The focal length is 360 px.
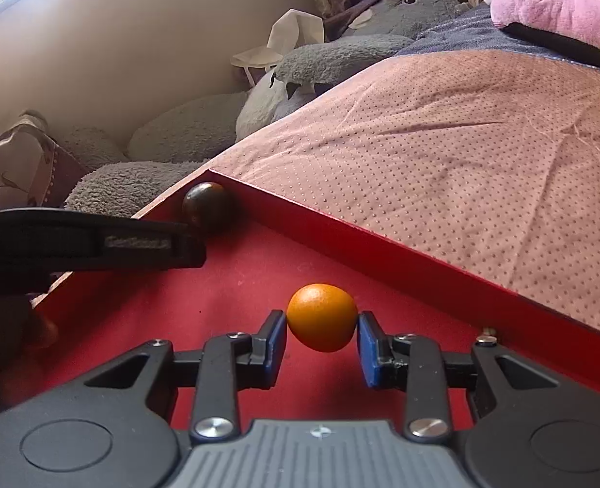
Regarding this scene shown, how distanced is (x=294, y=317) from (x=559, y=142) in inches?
10.73

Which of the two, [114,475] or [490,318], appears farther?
[490,318]

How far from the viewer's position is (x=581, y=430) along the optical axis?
0.044 metres

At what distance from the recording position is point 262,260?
238 millimetres

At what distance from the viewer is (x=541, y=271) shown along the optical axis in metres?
0.177

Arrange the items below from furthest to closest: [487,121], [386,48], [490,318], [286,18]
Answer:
[286,18] → [386,48] → [487,121] → [490,318]

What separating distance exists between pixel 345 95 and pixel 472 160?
0.174 m

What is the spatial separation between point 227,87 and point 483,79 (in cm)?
106.2

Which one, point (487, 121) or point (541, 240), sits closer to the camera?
point (541, 240)

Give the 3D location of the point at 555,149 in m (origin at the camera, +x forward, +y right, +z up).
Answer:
(0.237, 0.210, 0.077)

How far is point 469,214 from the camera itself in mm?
223

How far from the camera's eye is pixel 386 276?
0.195 meters

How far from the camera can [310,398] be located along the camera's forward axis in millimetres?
165

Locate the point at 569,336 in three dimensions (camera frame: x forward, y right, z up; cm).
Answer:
(12.4, 11.9, -4.2)

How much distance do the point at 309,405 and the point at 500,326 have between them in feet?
0.328

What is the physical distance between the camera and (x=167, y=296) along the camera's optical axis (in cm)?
23.4

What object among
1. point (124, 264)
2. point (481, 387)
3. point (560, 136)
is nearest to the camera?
point (481, 387)

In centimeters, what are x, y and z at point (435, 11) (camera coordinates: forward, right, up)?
(94.3, 43.2, 76.1)

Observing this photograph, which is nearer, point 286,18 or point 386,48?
point 386,48

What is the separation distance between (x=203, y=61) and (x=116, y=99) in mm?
335

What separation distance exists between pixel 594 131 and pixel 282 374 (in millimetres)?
335

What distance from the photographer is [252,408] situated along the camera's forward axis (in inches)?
6.58

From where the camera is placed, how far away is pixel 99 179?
66.9cm
